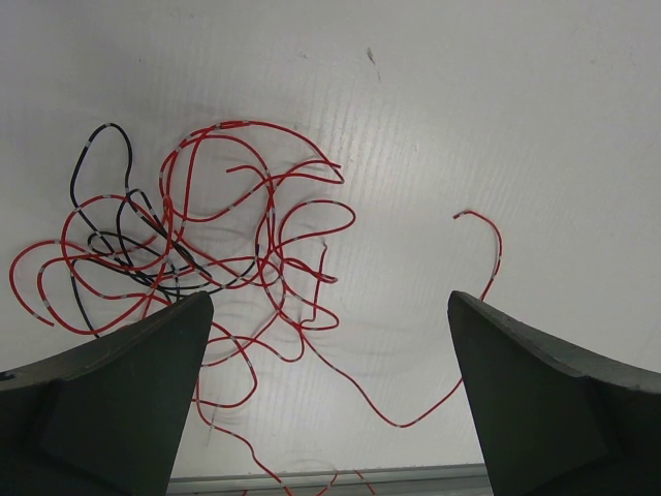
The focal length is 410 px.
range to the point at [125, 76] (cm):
17.7
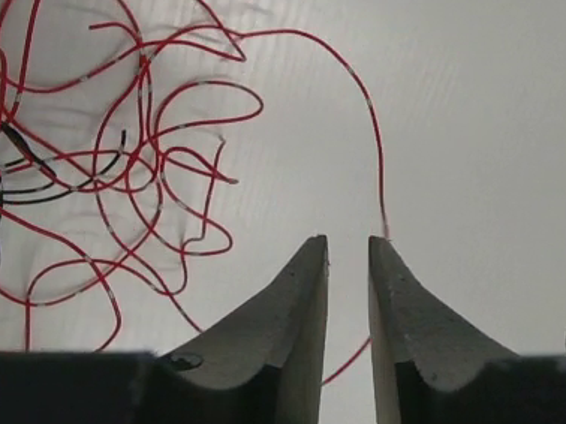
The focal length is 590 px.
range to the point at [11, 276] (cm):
24.7
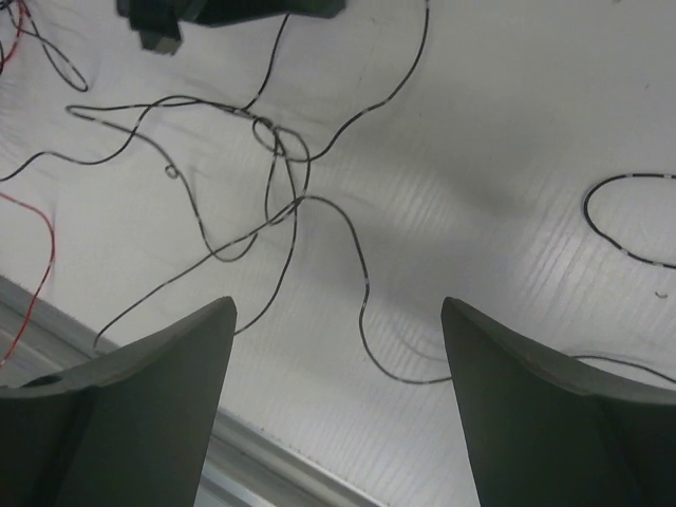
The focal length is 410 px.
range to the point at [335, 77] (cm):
21.0
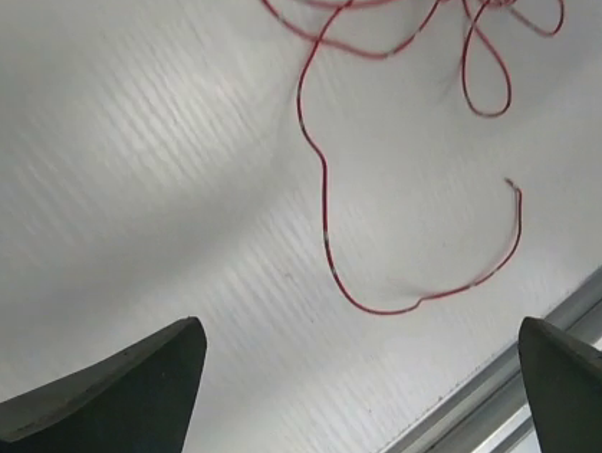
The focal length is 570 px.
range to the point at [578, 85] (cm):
27.3
